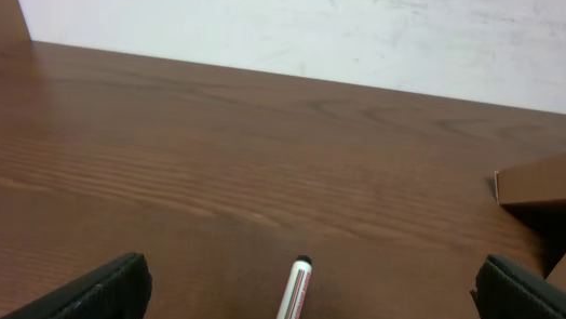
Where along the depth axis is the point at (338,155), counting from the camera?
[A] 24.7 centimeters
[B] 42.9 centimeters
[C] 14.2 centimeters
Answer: [B]
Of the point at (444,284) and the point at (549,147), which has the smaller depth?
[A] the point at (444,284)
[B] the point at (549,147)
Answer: [A]
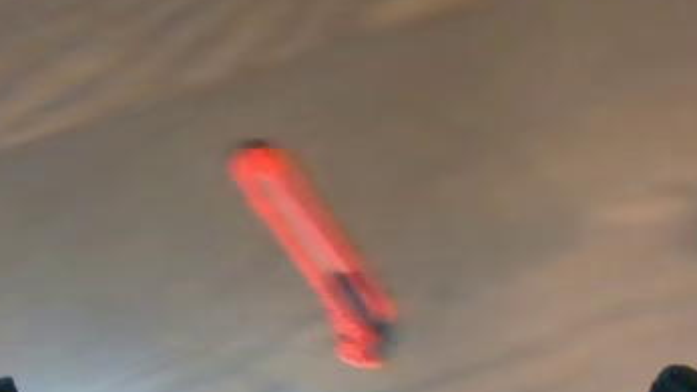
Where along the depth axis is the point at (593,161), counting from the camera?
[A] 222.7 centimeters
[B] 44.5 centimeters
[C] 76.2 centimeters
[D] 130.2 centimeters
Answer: [B]
